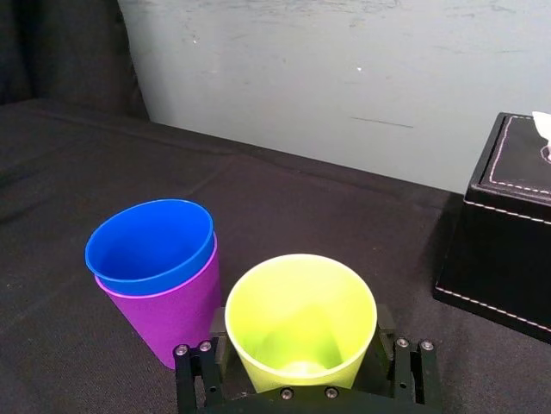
pixel (29,124) depth from viewpoint	586 millimetres
pixel (195,194) depth value	373 millimetres
nearest to cam (pixel (200,322)|pixel (119,165))	Pixel (200,322)
range to pixel (65,331)	238 millimetres
pixel (375,228) camera distance	308 millimetres
measured distance pixel (200,322) to pixel (119,165)	330 millimetres
